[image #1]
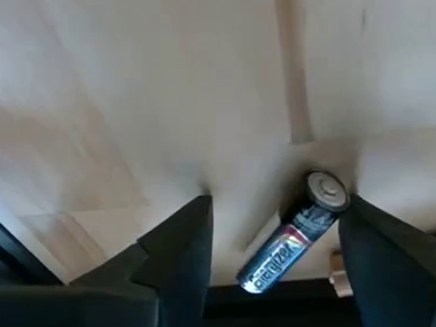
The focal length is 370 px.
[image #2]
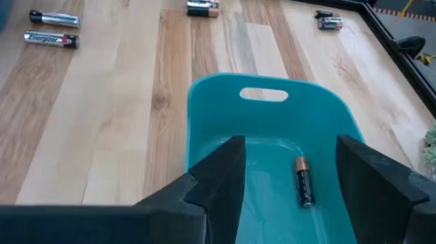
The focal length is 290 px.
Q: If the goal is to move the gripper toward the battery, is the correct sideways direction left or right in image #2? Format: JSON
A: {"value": "left"}
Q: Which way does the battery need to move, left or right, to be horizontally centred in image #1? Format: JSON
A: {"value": "left"}
